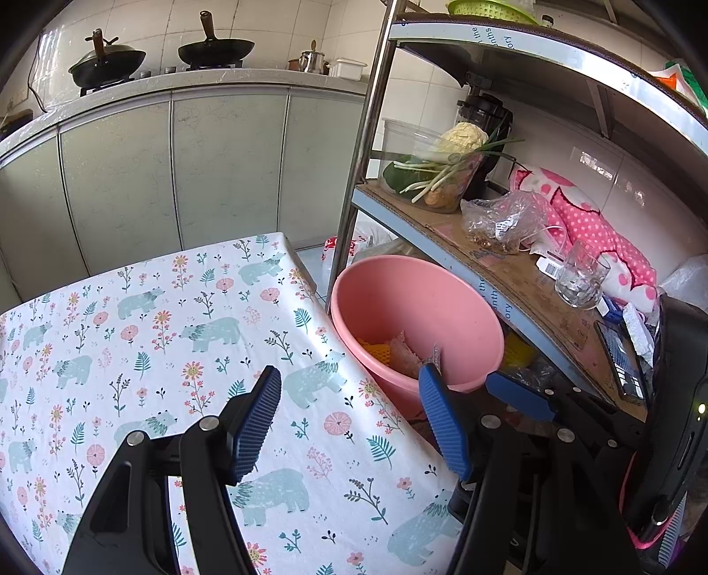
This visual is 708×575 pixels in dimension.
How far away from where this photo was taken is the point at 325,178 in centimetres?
103.4

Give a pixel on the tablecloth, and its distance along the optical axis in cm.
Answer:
[186,336], 24.1 cm

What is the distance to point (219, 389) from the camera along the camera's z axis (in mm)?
211

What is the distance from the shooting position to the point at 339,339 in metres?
0.268

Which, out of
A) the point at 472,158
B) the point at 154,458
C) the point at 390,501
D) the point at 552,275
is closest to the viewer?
the point at 154,458

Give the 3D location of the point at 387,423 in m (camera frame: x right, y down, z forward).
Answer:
(0.029, 0.100, 0.206)

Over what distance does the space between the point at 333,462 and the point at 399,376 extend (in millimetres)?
98

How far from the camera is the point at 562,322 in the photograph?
1.022 feet

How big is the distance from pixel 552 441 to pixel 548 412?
0.092 meters

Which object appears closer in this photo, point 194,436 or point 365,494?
point 194,436

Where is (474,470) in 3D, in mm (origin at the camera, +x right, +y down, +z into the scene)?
(35, 48, 61)

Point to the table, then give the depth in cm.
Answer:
[155,319], 24.5 cm

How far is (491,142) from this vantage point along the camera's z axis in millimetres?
401

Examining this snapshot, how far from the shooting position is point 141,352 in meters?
0.211

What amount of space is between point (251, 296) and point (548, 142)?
0.770 m

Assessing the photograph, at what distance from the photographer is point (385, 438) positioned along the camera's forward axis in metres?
0.199

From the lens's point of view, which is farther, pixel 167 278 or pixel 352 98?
pixel 352 98

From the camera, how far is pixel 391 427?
204 mm

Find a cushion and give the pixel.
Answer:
(589,221)

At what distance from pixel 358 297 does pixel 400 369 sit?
0.148m
